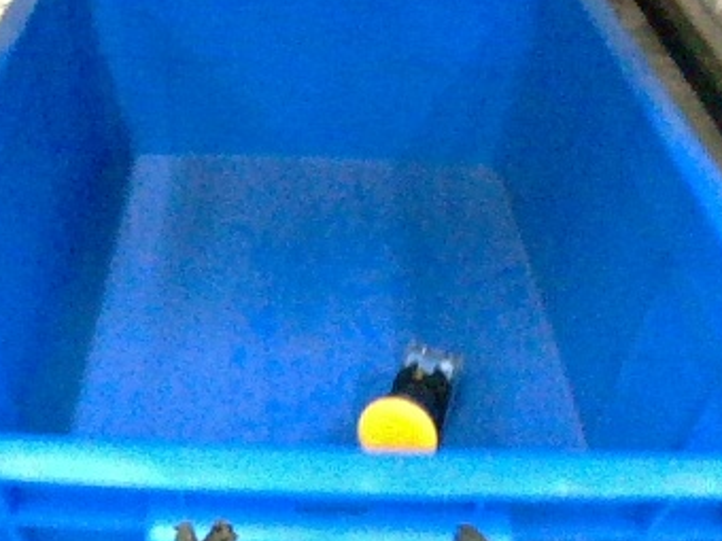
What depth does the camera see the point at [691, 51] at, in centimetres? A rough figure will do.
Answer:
91 centimetres
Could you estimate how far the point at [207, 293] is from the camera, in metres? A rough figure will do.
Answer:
0.54 metres
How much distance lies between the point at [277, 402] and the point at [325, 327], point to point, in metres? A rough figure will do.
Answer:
0.07 metres
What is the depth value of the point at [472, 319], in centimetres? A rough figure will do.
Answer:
54 centimetres
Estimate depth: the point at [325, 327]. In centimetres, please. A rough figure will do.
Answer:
53 centimetres
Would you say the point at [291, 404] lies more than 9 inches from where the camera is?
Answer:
yes
